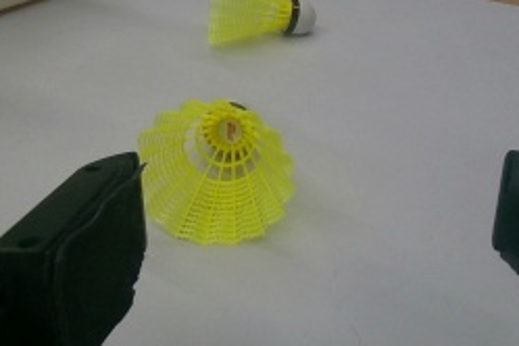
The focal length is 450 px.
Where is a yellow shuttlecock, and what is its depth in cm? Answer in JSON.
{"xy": [253, 11], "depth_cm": 33.2}
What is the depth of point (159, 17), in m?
0.386
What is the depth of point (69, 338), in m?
0.063
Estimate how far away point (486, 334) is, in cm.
16.1
